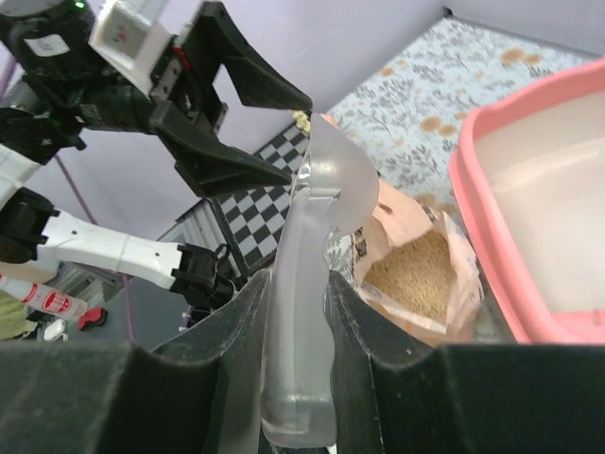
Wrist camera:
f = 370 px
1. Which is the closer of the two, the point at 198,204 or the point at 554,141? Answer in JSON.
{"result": "point at 554,141"}
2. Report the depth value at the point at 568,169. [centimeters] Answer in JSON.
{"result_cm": 53.5}
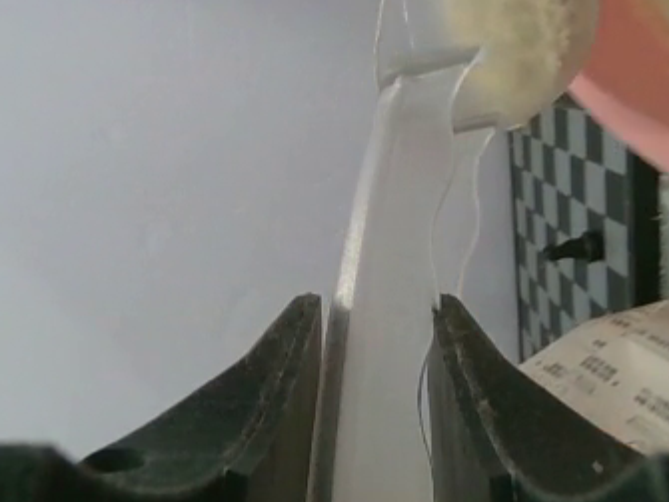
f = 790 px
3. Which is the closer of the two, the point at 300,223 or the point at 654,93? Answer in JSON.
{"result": "point at 654,93"}
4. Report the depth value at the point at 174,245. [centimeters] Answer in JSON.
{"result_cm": 81.6}
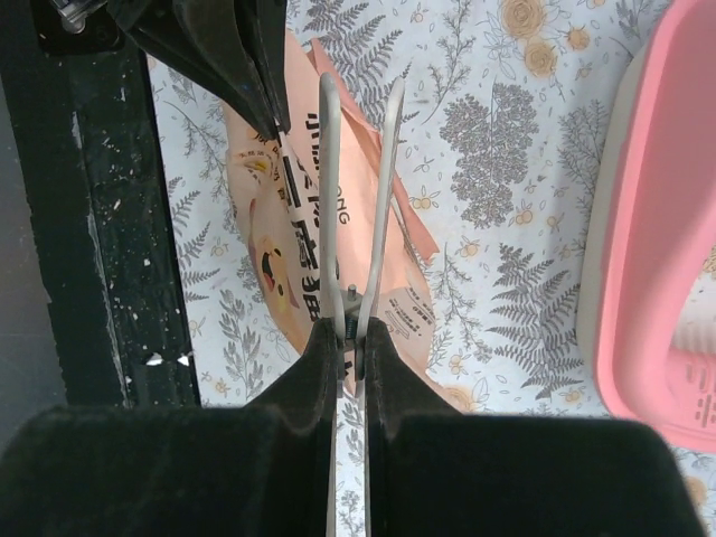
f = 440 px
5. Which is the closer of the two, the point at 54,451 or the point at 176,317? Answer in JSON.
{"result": "point at 54,451"}
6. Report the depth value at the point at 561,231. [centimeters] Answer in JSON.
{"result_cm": 41.1}
